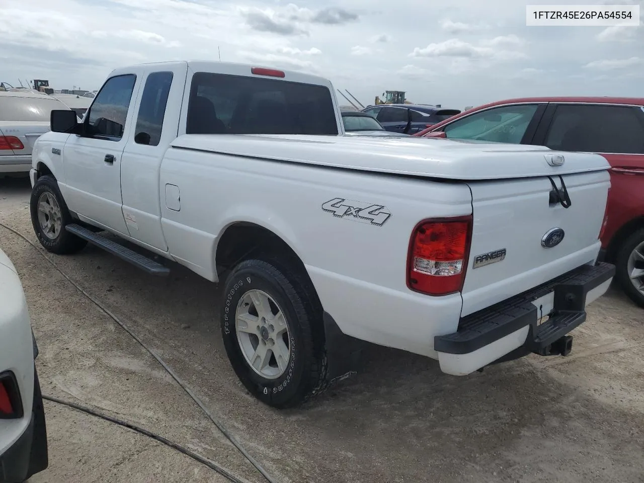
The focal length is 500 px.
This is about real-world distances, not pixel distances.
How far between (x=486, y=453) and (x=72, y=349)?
108 inches

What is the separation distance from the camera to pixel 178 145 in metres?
3.32

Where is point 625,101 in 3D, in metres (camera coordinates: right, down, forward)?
(2.75, -1.27, 4.50)

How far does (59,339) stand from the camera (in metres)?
3.55

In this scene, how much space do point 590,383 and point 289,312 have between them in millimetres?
2143

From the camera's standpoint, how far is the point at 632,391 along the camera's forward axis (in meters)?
3.19

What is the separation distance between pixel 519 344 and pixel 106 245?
10.7ft

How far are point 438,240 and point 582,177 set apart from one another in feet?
4.08

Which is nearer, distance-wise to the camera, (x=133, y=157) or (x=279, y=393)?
(x=279, y=393)

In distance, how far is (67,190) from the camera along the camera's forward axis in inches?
188

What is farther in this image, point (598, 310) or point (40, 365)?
point (598, 310)

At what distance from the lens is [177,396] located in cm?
297

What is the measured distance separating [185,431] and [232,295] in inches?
30.9

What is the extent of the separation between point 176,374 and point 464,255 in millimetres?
2086

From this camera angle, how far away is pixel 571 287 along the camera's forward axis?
8.72ft

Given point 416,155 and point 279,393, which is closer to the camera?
point 416,155

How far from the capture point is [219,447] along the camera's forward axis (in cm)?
253

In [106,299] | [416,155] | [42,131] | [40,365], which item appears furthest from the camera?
[42,131]

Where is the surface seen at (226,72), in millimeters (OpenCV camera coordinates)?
(-717, -1273, 3730)

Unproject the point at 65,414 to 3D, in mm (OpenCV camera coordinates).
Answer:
(-1410, 953, 2729)

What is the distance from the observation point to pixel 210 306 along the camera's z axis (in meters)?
4.28

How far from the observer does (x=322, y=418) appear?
282cm

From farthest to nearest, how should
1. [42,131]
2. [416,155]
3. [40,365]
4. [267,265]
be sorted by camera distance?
[42,131] → [40,365] → [267,265] → [416,155]
